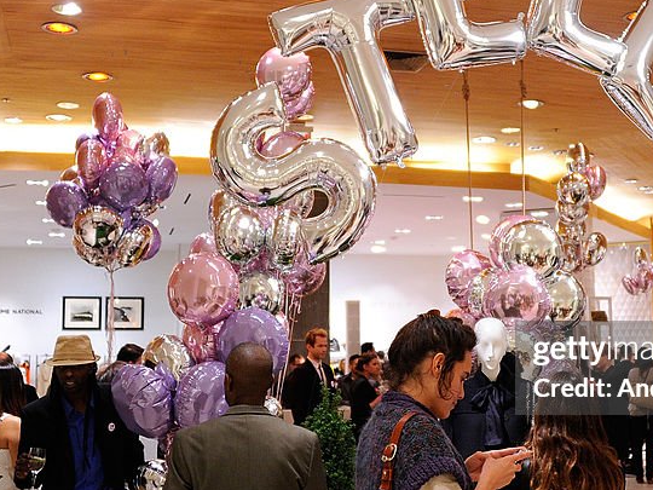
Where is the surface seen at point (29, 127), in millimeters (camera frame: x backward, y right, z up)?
(-9939, -2836, 1126)

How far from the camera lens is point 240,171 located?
140 inches

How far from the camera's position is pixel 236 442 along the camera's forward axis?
2822 mm

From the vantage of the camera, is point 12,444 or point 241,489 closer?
point 241,489

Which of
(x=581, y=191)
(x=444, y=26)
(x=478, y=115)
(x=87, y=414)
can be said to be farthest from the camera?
(x=478, y=115)

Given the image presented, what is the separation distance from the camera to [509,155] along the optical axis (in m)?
11.5

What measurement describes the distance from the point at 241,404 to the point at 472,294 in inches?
188

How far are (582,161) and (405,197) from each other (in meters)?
4.59

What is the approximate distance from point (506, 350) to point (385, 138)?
171 centimetres

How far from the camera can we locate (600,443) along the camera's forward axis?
3.09 meters

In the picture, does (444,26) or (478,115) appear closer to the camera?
(444,26)

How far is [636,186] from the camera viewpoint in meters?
12.9

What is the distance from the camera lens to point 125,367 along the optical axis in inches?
168

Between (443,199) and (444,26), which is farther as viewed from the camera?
(443,199)

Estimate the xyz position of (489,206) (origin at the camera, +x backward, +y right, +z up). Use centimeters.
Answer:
(-1315, 212, 50)

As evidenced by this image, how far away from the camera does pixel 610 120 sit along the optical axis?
9.68 metres

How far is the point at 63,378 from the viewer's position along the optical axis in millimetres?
4094

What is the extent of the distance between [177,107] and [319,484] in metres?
6.47

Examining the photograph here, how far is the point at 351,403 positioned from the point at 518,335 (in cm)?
385

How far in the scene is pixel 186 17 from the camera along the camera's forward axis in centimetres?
643

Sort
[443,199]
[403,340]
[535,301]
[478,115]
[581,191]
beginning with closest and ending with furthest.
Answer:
[403,340], [535,301], [581,191], [478,115], [443,199]

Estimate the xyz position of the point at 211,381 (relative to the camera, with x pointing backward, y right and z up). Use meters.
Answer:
(-4.27, -0.48, -0.57)

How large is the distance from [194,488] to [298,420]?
5.02 metres
